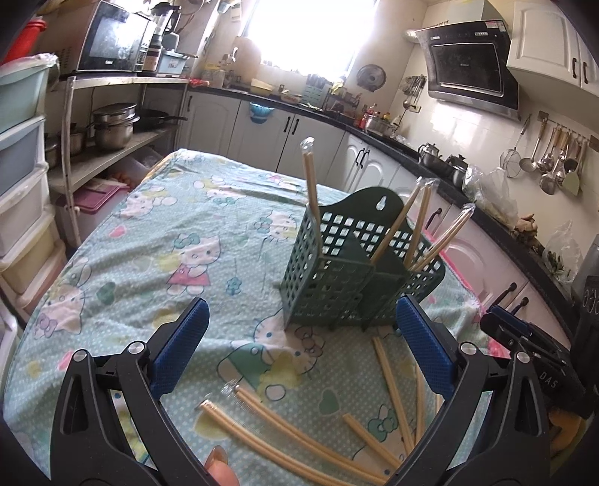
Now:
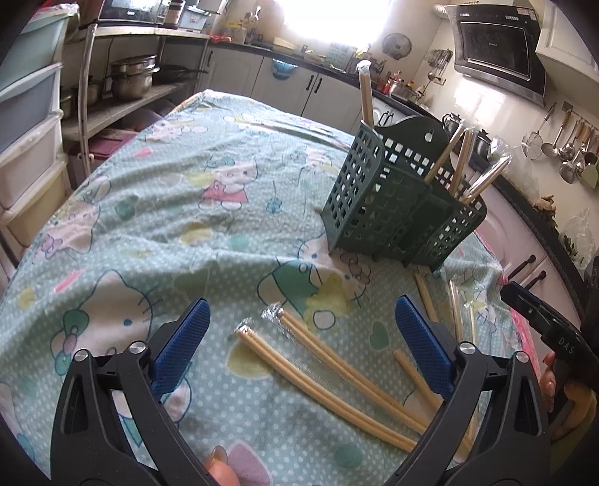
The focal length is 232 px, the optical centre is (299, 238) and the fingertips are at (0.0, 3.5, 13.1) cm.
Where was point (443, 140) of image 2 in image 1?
[397, 205]
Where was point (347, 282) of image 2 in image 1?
[297, 358]
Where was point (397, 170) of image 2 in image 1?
[336, 260]
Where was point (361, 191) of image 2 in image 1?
[304, 280]
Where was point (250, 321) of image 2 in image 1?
[211, 396]
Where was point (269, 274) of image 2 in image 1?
[225, 357]
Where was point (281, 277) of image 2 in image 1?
[237, 359]
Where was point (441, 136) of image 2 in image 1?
[395, 201]
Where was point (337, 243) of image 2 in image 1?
[290, 321]
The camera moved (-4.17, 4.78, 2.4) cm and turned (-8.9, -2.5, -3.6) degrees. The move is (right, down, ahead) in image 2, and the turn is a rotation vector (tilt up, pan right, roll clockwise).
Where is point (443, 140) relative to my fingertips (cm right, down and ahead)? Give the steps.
Same point in image 1: (397, 205)
Lens distortion: too large to triangulate
Depth ≈ 22.4 cm
Right of the camera ≈ 17.7 cm
Down from the camera ≈ -12.0 cm
From the fingertips = (right, down, depth) - fingertips = (17.7, -12.0, 22.4) - (0.0, 3.5, 13.1) = (17.7, -15.5, 9.3) cm
Between the fingers? no
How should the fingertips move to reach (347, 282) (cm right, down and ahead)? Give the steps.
Same point in image 1: (297, 358)
Lens distortion: noticeable, but triangulation still works here
Corrected for the turn = (297, 358) rotated by (8.9, 2.5, 3.6) degrees = (301, 315)
Disparity in x = 301 - 347 = -46 px
Pixels from centre = 301 - 299 = 2 px
Depth = (focal length × move right - pixels from centre × move ahead) / disparity = (232 × (-4.17) - 2 × 2.4) / (-46) = (-967.44 - 4.8) / (-46) = -972.24 / (-46) = 21.1 cm
Right of the camera ≈ 4.5 cm
Down from the camera ≈ 4.1 cm
From the fingertips = (right, down, depth) - fingertips = (4.5, 4.1, 21.1) - (0.0, 3.5, 13.1) = (4.5, 0.6, 8.0) cm
Between the fingers? no
